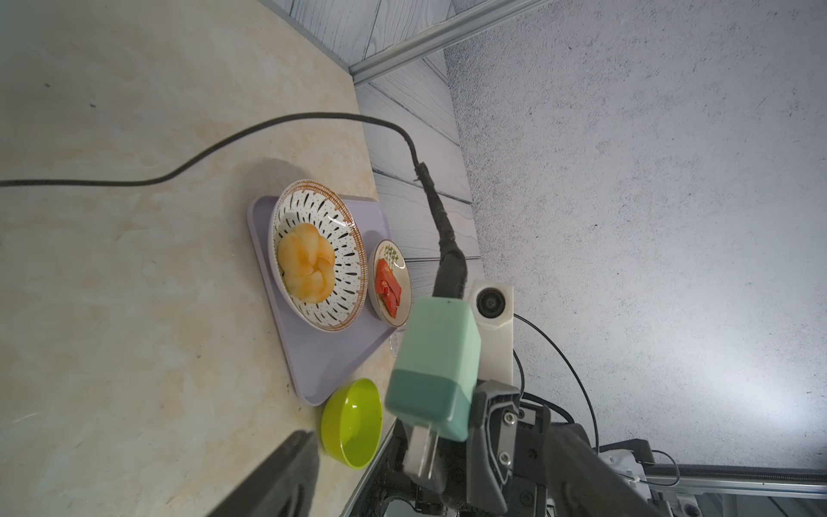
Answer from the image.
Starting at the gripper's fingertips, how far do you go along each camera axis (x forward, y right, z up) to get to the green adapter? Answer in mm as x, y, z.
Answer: 11, 3, 13
